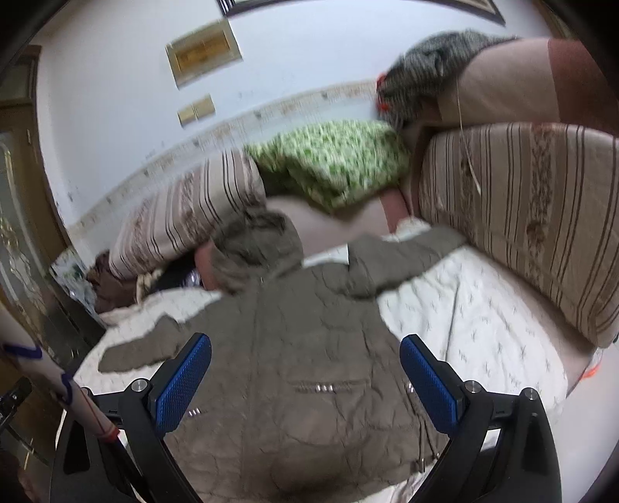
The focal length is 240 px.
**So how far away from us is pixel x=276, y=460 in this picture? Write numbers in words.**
twenty-three centimetres

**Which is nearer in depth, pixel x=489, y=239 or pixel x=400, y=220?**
pixel x=489, y=239

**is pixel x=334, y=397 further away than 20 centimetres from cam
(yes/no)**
yes

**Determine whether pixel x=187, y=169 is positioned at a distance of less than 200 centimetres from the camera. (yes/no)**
yes

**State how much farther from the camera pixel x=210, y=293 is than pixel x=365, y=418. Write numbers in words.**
fifty-five centimetres

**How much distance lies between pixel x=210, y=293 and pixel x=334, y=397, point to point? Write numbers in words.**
sixty-three centimetres

